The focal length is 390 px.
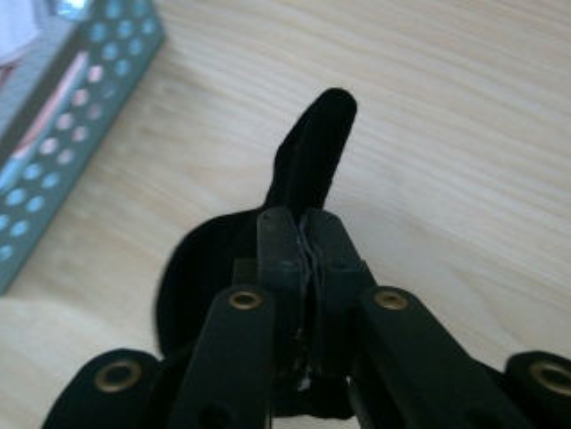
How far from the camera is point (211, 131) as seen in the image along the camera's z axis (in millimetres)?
229

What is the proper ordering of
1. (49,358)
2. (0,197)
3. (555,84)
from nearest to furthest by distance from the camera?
1. (0,197)
2. (49,358)
3. (555,84)

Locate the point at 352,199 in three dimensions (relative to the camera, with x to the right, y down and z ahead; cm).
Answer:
(3.7, -0.8, 21.8)

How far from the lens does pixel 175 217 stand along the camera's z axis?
0.22m

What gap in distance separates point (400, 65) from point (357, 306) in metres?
0.20

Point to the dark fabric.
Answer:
(200, 276)

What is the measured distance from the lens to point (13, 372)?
202mm

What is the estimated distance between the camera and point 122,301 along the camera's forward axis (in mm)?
209

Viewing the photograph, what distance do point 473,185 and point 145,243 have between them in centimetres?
18.5

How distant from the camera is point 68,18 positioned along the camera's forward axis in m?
0.15

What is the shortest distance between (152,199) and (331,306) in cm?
16.9

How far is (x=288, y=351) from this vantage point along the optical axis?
0.08 meters

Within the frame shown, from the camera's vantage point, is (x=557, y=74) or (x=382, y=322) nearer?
(x=382, y=322)

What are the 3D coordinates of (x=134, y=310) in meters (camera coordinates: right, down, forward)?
(-0.083, 0.052, 0.208)

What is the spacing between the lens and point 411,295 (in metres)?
0.07

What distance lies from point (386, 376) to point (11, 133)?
0.16 metres

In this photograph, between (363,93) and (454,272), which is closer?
(454,272)

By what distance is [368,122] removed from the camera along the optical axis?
0.747 feet
